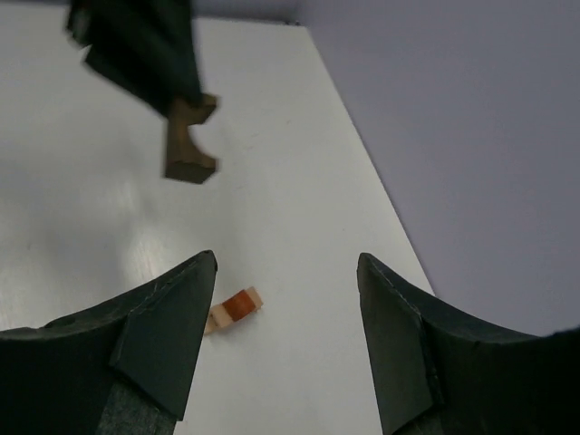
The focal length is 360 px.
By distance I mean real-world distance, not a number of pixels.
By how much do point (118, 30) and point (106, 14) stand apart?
0.034 ft

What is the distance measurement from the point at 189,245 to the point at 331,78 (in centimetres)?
49.9

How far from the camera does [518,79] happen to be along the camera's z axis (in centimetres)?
51.8

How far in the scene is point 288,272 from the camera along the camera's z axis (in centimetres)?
56.9

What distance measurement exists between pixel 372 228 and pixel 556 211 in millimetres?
288

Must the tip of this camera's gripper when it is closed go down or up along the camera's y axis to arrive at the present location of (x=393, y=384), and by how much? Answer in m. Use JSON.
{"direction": "down", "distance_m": 0.025}

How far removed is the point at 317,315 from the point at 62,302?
34.8 centimetres

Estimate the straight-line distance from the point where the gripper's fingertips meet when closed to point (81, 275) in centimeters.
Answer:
40.4

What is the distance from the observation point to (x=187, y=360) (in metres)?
0.117

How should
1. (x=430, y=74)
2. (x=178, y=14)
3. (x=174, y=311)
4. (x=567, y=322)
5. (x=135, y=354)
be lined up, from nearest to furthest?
(x=135, y=354) → (x=174, y=311) → (x=178, y=14) → (x=567, y=322) → (x=430, y=74)

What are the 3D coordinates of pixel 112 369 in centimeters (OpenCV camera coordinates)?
(-3.7, 3.1, 7.1)

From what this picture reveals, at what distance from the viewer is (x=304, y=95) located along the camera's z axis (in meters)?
0.727

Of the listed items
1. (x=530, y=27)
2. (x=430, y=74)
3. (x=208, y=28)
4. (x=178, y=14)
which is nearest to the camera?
(x=178, y=14)

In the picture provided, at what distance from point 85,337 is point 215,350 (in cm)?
45.5

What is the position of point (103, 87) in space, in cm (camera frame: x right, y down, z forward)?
(-30.1, -19.9, 54.9)

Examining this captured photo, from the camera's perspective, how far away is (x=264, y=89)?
0.686 metres

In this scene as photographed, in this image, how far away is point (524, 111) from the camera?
0.522m

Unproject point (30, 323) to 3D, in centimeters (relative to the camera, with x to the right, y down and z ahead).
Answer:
(-30.9, 12.4, 40.8)

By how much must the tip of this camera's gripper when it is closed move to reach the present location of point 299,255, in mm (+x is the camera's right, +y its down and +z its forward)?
(9, 46, 439)

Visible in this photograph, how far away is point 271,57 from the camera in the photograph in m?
0.727

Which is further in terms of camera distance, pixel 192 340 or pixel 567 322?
pixel 567 322

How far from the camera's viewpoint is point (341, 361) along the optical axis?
55.2 cm

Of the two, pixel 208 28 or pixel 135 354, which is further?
pixel 208 28

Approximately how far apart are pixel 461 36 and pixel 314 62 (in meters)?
0.312

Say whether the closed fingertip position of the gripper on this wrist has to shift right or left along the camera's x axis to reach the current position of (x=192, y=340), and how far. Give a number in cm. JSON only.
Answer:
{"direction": "left", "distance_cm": 3.1}

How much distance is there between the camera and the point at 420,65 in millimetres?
650

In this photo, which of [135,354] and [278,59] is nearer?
[135,354]
